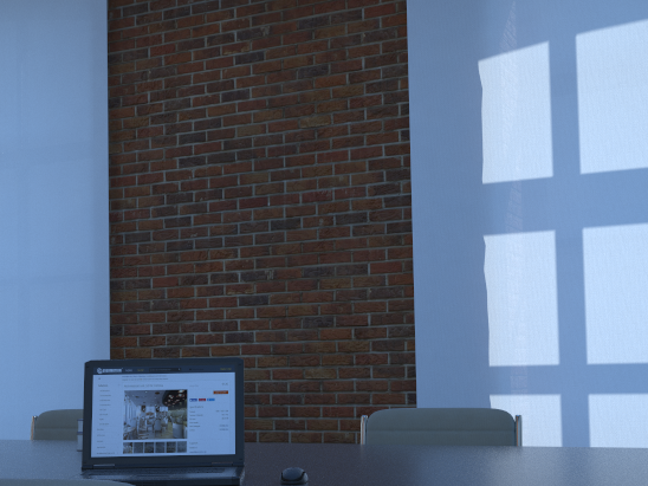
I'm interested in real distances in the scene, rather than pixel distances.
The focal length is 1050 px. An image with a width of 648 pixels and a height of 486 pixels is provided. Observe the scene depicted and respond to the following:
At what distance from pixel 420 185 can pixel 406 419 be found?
1.85m

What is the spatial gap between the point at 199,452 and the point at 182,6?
3966 millimetres

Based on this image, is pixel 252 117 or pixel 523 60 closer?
pixel 523 60

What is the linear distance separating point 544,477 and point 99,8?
15.1ft

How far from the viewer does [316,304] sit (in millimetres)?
5431

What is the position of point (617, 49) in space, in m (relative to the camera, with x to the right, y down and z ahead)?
(1.33, -0.88, 4.85)

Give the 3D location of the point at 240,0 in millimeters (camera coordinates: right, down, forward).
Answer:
(-457, -1320, 5815)

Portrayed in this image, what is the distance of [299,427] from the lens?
5.40m

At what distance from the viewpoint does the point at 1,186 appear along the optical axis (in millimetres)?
6304

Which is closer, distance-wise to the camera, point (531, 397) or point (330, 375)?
point (531, 397)

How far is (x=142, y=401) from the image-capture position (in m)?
2.52

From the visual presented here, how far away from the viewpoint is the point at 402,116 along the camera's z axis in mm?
5343

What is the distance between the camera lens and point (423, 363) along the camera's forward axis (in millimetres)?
5076

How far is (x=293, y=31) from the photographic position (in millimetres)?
5658

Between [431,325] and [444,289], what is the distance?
19cm

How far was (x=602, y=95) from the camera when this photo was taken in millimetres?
4859

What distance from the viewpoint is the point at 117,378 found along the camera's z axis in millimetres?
2533

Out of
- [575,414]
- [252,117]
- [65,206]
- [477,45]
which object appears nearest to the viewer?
[575,414]

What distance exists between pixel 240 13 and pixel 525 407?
2628mm

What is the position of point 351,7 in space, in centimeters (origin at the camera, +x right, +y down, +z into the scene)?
(14, -121, 553)

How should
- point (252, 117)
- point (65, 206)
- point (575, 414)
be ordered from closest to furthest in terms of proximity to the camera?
point (575, 414) → point (252, 117) → point (65, 206)

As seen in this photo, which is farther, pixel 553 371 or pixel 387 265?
pixel 387 265

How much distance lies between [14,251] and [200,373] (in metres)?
3.99
